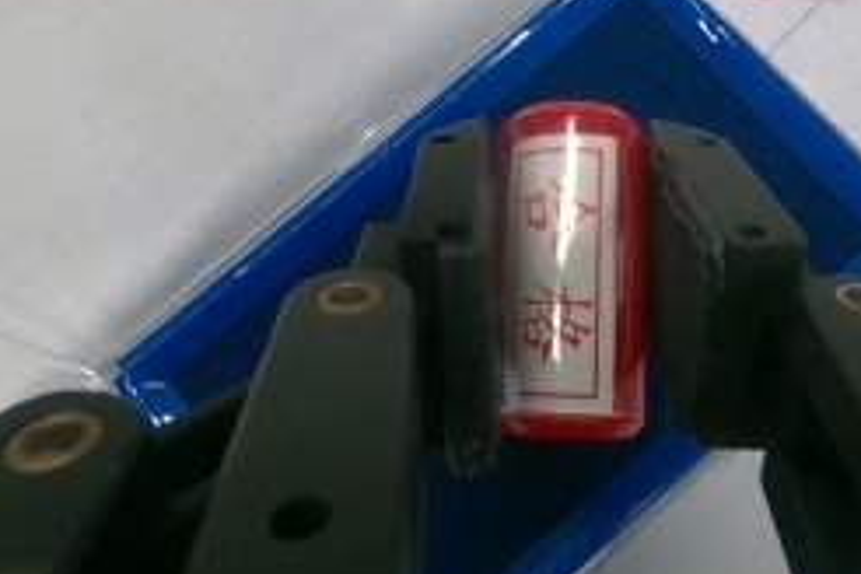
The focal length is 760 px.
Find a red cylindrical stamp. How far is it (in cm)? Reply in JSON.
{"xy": [568, 267], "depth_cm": 10.3}
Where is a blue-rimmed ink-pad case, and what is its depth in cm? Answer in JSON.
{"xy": [824, 197], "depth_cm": 14.0}
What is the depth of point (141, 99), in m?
0.17
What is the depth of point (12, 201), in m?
0.16
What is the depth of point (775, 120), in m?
0.14
